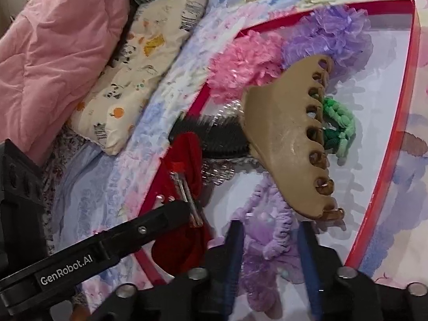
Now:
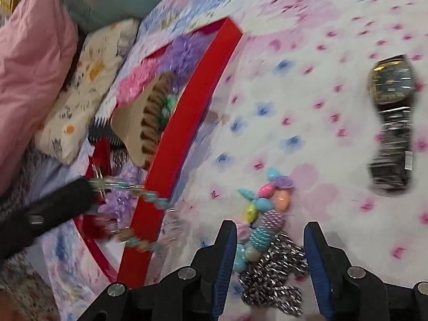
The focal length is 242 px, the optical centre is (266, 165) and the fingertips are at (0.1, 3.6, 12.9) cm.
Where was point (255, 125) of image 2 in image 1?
out of view
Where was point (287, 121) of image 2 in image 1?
out of view
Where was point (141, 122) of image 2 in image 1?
[305, 132]
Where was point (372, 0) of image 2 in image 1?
out of view
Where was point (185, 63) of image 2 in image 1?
[349, 49]
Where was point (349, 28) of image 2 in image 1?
out of view
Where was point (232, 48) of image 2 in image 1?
[419, 44]
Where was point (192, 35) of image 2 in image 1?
[352, 11]
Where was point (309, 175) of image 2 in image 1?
out of view
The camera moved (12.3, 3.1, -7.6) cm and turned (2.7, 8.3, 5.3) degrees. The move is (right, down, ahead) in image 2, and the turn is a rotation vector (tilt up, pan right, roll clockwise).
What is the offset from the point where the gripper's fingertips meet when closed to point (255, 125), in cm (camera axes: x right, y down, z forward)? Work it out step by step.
Same point in image 1: out of view, so can't triangulate
Depth: about 18.4 cm
Right of the camera = (x - centre x) * depth / focal length = (255 - 266) * 18.4 / 242 = -0.8 cm
Down from the camera = (y - centre y) * depth / focal length = (125 - 165) * 18.4 / 242 = -3.0 cm
Offset = (right, down, depth) - fingertips = (-0.8, -3.0, 18.4) - (0.1, 3.6, 12.9) = (-0.9, -6.6, 5.5) cm
Would closing now pinch that exact spot? no
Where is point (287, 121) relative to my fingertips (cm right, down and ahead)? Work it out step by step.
Same point in image 1: out of view, so can't triangulate
Depth: about 17.1 cm
Right of the camera = (x - centre x) * depth / focal length = (287 - 266) * 17.1 / 242 = 1.5 cm
Down from the camera = (y - centre y) * depth / focal length = (121 - 165) * 17.1 / 242 = -3.1 cm
Offset = (right, down, depth) - fingertips = (1.5, -3.1, 17.1) - (0.1, 3.6, 12.9) = (1.4, -6.7, 4.2) cm
Would closing now pinch that exact spot? no
